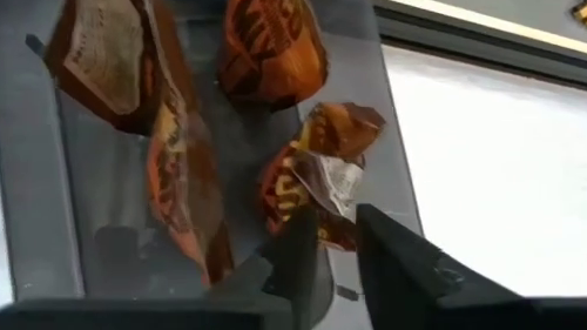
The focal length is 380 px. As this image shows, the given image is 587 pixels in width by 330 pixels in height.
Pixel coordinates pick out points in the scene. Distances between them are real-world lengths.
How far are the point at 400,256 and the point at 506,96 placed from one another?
24.8 centimetres

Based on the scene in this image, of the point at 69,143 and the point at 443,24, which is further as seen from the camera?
the point at 443,24

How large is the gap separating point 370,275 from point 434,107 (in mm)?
191

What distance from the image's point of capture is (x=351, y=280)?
0.215m

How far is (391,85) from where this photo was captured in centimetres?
24.4

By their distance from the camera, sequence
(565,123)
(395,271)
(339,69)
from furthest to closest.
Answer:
(565,123) > (339,69) > (395,271)

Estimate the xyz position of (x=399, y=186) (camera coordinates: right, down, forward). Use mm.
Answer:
(66, 13, 235)

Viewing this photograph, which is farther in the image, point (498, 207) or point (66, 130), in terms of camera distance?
point (498, 207)

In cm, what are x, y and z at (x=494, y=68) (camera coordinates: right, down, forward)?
(14.6, -7.0, 26.9)

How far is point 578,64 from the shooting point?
10.97 inches

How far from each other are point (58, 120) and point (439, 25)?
0.756 feet

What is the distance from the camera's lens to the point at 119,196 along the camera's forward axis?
181mm

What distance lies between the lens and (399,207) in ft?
0.761

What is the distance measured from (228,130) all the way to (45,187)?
0.294 feet

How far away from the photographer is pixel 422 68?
0.827ft

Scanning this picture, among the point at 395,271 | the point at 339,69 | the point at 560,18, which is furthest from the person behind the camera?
the point at 560,18

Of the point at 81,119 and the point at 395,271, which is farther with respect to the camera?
the point at 81,119

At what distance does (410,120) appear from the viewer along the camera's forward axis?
0.244m

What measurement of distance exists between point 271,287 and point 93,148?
0.501 feet

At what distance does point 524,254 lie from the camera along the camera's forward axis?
0.837 feet

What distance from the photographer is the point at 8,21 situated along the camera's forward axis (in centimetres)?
18.1

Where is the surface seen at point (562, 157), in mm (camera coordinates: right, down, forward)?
(201, -5, 276)
